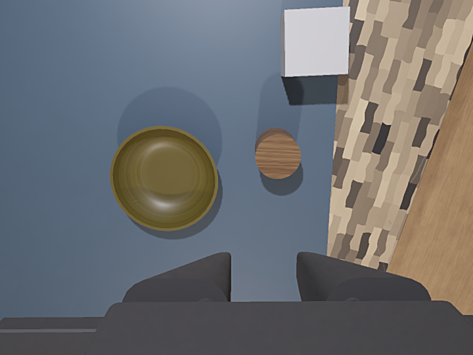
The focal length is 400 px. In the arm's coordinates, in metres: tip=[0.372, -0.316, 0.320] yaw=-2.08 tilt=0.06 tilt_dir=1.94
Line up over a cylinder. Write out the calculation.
Cylinder: pixel (276, 153)
Spot straight below the gripper: (255, 138)
Offset right in the image: about 0.019 m
Offset up in the image: about -0.008 m
Image right, in the arm's axes = (cos(yaw), sin(yaw)) = (cos(-2.08), sin(-2.08)) = (-0.487, -0.873)
Image up, in the arm's axes = (-sin(yaw), cos(yaw)) = (0.873, -0.487)
Move = offset right * image right + offset up * image up = 0.019 * (-0.487, -0.873) + (-0.008) * (0.873, -0.487) = (-0.016, -0.013) m
Target = tip + move = (0.372, -0.316) + (-0.016, -0.013) = (0.356, -0.329) m
Distance to move = sqrt((-0.016)^2 + (-0.013)^2) = 0.021 m
Already lined up (within 0.02 m)? 0.021 >= 0.02, so no
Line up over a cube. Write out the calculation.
Cube: pixel (315, 41)
Spot straight below the gripper: (255, 138)
Offset right in the image: about 0.049 m
Offset up in the image: about 0.091 m
Image right, in the arm's axes = (cos(yaw), sin(yaw)) = (cos(-2.08), sin(-2.08)) = (-0.487, -0.873)
Image up, in the arm's axes = (-sin(yaw), cos(yaw)) = (0.873, -0.487)
Move = offset right * image right + offset up * image up = 0.049 * (-0.487, -0.873) + 0.091 * (0.873, -0.487) = (0.056, -0.087) m
Target = tip + move = (0.372, -0.316) + (0.056, -0.087) = (0.428, -0.403) m
Distance to move = sqrt(0.056^2 + (-0.087)^2) = 0.103 m
Already lined up (within 0.02 m)? 0.103 >= 0.02, so no
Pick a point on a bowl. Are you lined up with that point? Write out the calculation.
Bowl: pixel (163, 178)
Spot straight below the gripper: (255, 138)
Offset right in the image: about -0.097 m
Offset up in the image: about -0.043 m
Image right, in the arm's axes = (cos(yaw), sin(yaw)) = (cos(-2.08), sin(-2.08)) = (-0.487, -0.873)
Image up, in the arm's axes = (-sin(yaw), cos(yaw)) = (0.873, -0.487)
Move = offset right * image right + offset up * image up = -0.097 * (-0.487, -0.873) + (-0.043) * (0.873, -0.487) = (0.010, 0.106) m
Target = tip + move = (0.372, -0.316) + (0.010, 0.106) = (0.382, -0.210) m
Distance to move = sqrt(0.010^2 + 0.106^2) = 0.106 m
Lined up (within 0.02 m)? 0.106 >= 0.02, so no
